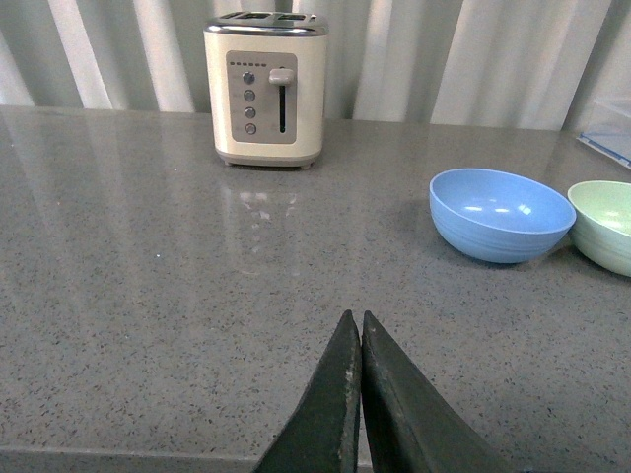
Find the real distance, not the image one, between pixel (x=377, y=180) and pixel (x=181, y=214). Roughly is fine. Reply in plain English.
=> It comes to 26 centimetres.
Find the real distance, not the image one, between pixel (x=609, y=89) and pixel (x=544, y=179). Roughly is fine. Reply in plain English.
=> It comes to 34 centimetres.
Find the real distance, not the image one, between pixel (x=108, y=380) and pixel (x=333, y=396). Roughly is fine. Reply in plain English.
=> It comes to 24 centimetres.
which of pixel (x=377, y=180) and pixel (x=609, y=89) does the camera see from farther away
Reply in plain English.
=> Pixel (x=609, y=89) is further.
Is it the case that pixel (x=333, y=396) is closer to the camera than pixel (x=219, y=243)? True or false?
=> true
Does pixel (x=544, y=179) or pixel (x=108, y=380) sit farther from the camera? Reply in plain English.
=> pixel (x=544, y=179)
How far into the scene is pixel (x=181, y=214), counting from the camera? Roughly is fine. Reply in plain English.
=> Somewhere near 44 centimetres.
